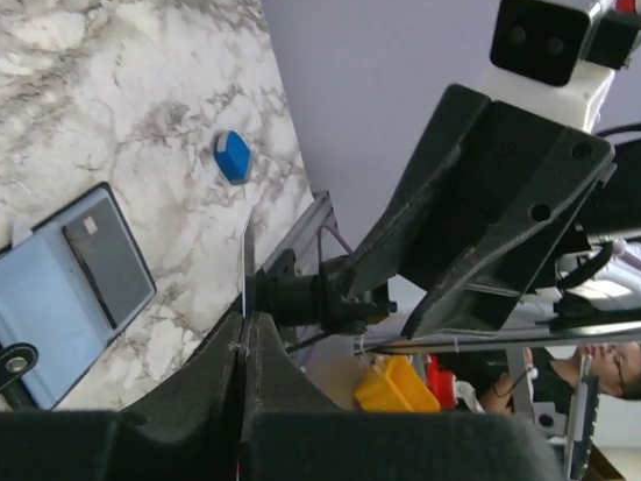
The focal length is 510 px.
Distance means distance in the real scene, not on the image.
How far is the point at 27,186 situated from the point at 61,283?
0.067 m

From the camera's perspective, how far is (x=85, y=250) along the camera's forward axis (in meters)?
0.338

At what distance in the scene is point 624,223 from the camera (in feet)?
0.977

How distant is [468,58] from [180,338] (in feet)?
1.833

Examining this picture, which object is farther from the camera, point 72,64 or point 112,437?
point 72,64

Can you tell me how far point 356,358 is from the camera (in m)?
0.958

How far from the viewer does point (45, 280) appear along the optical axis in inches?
11.92

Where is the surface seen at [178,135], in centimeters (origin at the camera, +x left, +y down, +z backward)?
(14.1, -10.3, -49.0)

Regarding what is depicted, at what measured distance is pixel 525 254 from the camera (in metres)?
0.245

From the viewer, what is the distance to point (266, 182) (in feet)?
2.224

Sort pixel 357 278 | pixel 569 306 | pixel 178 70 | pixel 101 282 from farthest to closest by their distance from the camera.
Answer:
pixel 569 306, pixel 178 70, pixel 101 282, pixel 357 278

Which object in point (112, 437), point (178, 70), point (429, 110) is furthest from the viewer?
point (429, 110)

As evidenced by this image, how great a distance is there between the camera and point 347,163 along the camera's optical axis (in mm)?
853

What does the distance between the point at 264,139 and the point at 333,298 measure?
9.95 inches

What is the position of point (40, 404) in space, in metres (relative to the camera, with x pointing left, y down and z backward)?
(0.172, 0.101, -0.289)

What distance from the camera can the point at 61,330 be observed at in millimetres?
310

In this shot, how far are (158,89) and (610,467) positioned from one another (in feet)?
10.069

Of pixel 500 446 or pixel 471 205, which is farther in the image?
pixel 471 205

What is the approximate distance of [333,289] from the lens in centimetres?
56.4

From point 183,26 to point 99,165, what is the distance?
22.4 centimetres

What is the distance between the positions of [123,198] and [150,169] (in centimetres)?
5.0

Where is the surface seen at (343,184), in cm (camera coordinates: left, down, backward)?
(-3.7, -9.4, -87.0)

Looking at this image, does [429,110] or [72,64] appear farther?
[429,110]
